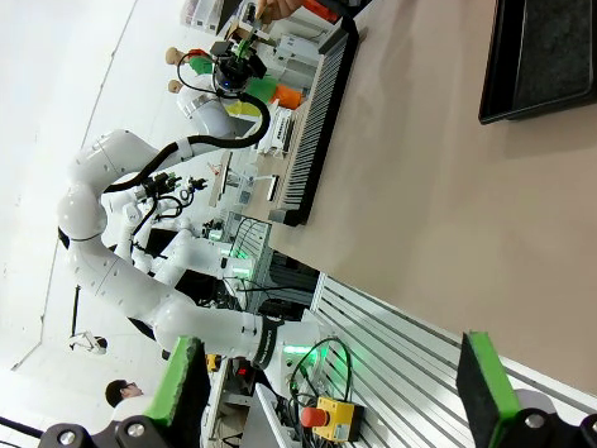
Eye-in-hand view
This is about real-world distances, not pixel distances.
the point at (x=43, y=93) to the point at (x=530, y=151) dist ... 557.5 centimetres
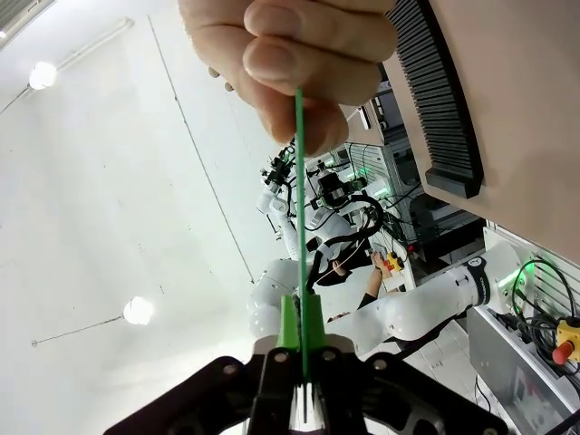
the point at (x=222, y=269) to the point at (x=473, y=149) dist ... 529.8 centimetres
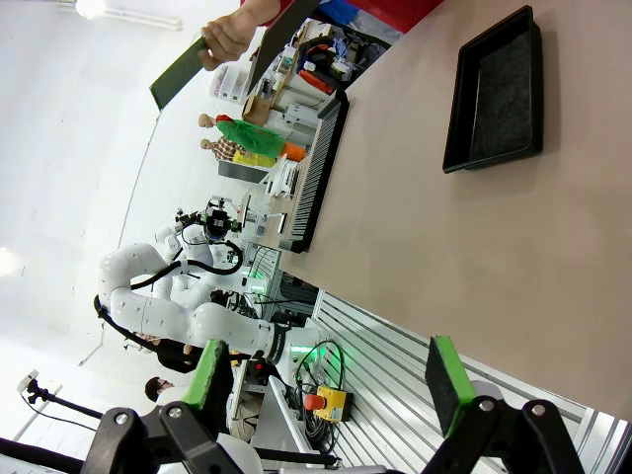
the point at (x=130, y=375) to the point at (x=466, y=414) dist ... 543.7 centimetres
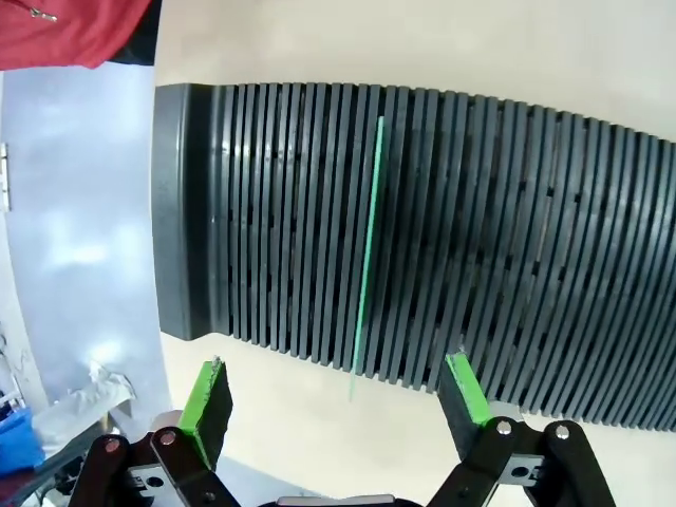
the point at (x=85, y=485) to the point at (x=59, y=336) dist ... 262.9 centimetres
